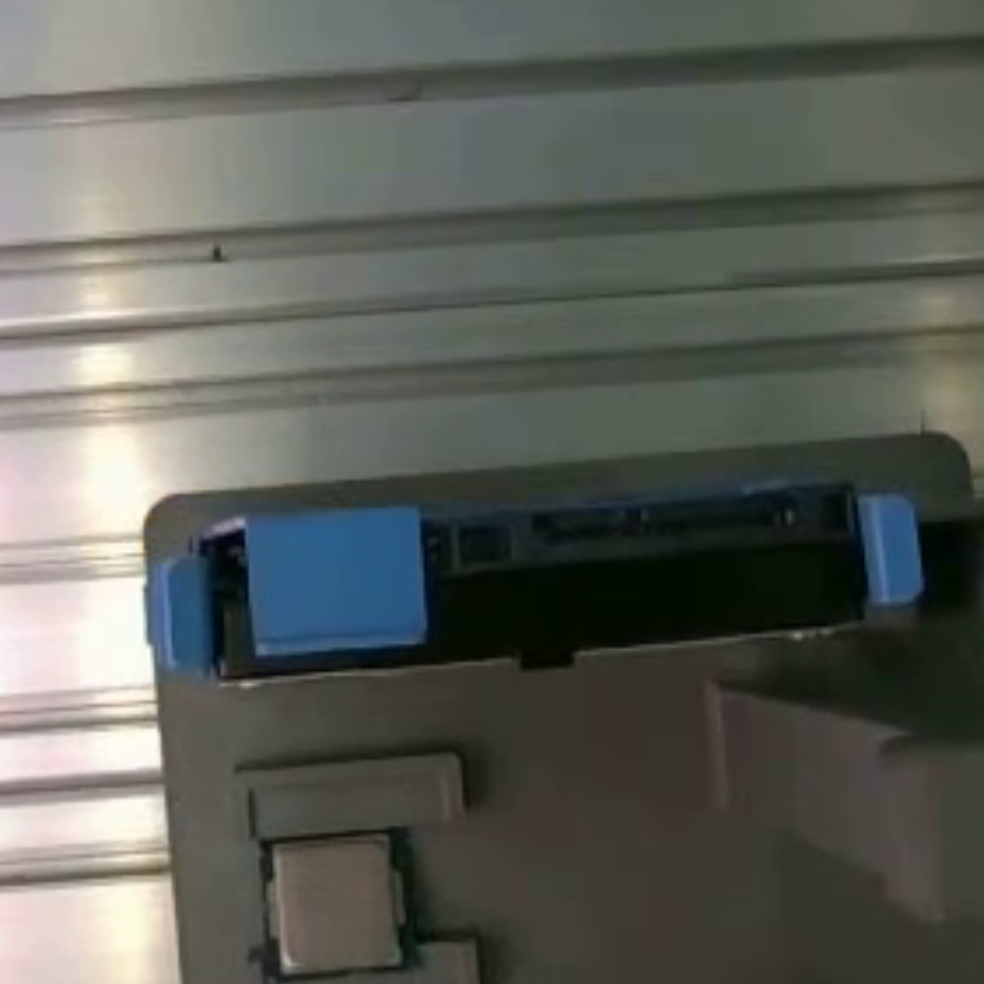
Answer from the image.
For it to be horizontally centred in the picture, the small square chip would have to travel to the right.
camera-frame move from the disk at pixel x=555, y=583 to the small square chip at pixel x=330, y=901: 1.4 inches to the left, 3.4 inches down and 5.3 inches forward
